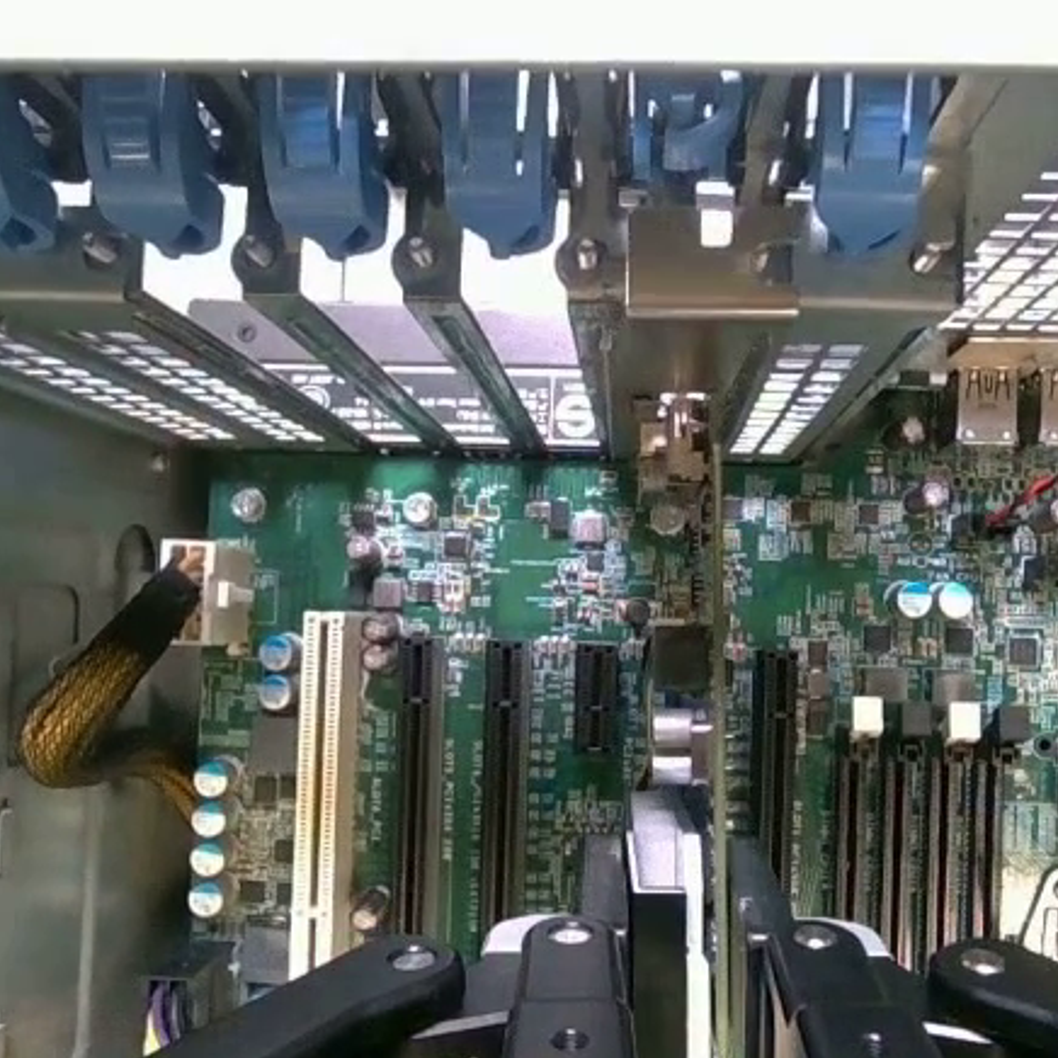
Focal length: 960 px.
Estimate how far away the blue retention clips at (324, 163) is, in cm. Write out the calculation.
Real size ≈ 1.2 cm
Edges: (268, 175), (375, 153)
Size in pixels = √((375 − 268)² + (175 − 153)²) = 109 px
Depth = focal length × real size / size in pixels = 960 × 1.2 / 109 = 10.6 cm
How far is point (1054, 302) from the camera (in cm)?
16.7
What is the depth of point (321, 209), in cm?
10.7
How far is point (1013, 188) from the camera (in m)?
0.123
